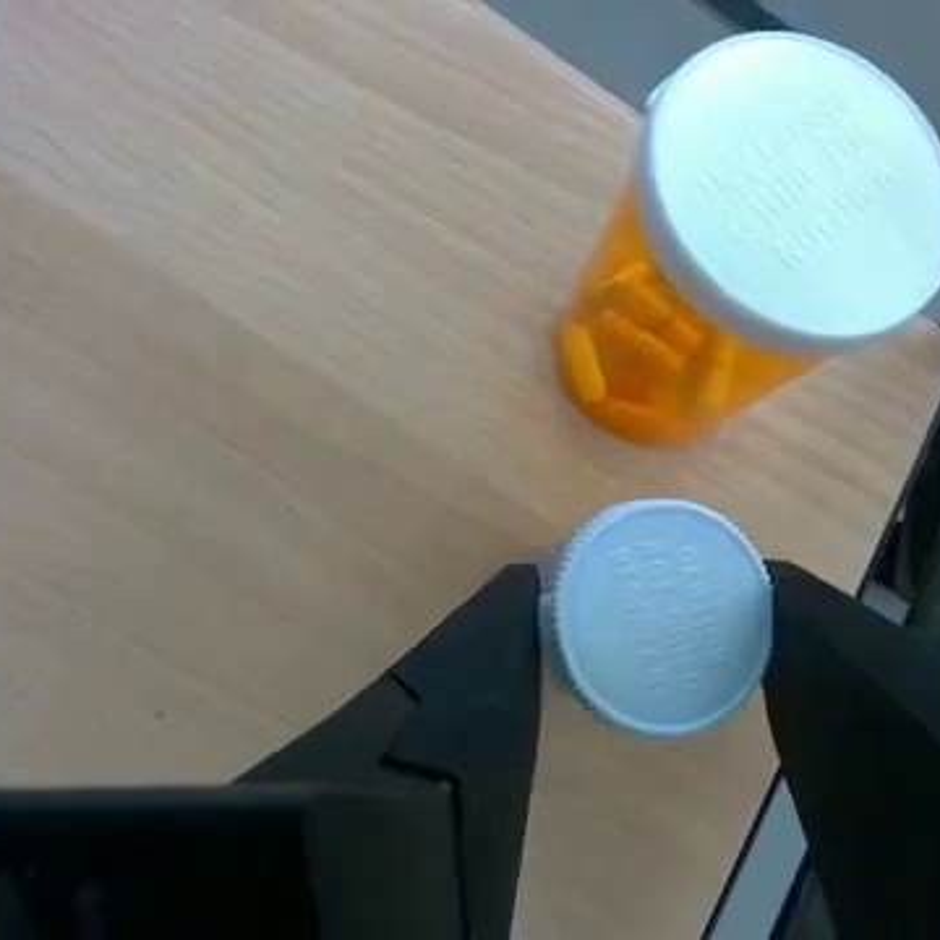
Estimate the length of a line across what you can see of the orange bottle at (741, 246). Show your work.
True size ≈ 3.9 cm
Edge pixels: (655, 92), (810, 367)
Apparent size = √((810 - 655)² + (367 - 92)²) = 316 px
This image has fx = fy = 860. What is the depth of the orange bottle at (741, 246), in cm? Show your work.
Distance = focal length · true size / apparent size = 860 · 3.9 / 316 = 10.6 cm
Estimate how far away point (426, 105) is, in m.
0.169
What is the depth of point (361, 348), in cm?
15.5
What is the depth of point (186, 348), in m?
0.147
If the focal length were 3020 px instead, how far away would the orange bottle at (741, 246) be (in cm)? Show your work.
Distance = focal length · true size / apparent size = 3020 · 3.9 / 316 = 37.3 cm
